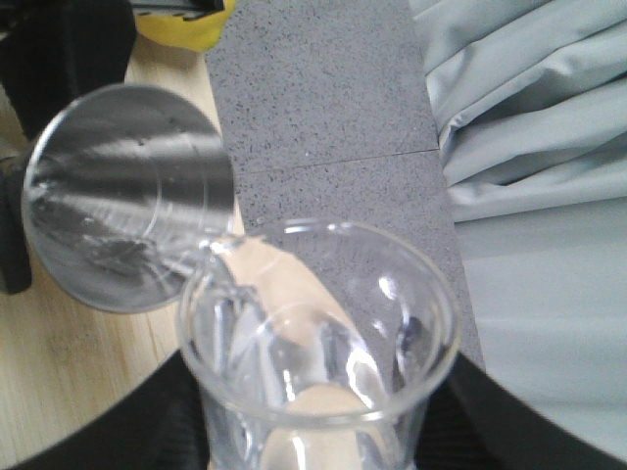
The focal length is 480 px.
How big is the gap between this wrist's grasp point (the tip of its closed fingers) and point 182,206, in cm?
5.0

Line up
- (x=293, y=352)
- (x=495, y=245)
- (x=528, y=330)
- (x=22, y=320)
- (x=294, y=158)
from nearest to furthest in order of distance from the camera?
(x=293, y=352) < (x=22, y=320) < (x=294, y=158) < (x=528, y=330) < (x=495, y=245)

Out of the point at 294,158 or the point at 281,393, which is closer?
the point at 281,393

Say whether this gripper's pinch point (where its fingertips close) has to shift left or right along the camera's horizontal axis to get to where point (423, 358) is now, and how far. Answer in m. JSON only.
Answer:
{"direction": "right", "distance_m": 0.021}

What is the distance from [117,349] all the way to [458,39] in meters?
0.459

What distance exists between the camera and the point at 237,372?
109 millimetres

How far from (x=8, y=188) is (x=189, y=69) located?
0.172m

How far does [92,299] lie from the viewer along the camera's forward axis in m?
0.095

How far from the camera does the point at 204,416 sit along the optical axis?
0.310 feet

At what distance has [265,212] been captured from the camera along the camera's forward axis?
326mm

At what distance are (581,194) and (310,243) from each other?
0.423 m

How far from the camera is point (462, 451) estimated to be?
0.078m

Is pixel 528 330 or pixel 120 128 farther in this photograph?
pixel 528 330

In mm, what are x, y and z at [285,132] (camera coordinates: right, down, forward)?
(-23, -67, 351)

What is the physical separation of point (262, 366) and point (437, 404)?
0.134ft

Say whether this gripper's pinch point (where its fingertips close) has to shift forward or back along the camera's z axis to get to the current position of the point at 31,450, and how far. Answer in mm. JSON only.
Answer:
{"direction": "forward", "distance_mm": 71}

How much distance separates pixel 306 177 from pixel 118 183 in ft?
0.833

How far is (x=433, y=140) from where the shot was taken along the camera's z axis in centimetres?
53.2

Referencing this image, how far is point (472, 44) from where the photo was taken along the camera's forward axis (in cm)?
51.2

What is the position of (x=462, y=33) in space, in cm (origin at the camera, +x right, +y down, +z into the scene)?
(15.4, -20.1, 51.0)

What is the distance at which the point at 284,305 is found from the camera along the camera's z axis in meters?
0.114

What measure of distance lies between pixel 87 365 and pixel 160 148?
13.9 cm

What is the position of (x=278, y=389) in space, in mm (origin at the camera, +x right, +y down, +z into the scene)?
(-9, 37, 108)

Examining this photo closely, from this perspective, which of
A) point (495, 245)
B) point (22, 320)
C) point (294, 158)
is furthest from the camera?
point (495, 245)

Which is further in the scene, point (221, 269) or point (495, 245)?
point (495, 245)

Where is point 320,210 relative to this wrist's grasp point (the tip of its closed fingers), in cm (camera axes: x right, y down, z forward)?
(0.2, -4.3, 25.3)

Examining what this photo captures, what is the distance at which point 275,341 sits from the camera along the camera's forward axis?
0.113 m
